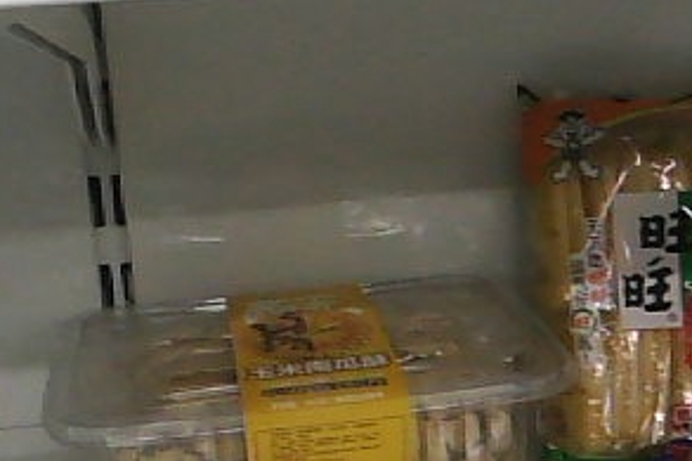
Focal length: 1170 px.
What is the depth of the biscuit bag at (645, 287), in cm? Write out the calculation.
True size ≈ 18.4 cm
Edges: (640, 99), (650, 454)
Apparent size = √((650 − 640)² + (454 − 99)²) = 355 px
Distance = focal length × true size / apparent size = 1170 × 18.4 / 355 = 60.6 cm
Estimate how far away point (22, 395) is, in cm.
65.2
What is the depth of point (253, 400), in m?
0.501
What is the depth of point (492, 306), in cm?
61.0
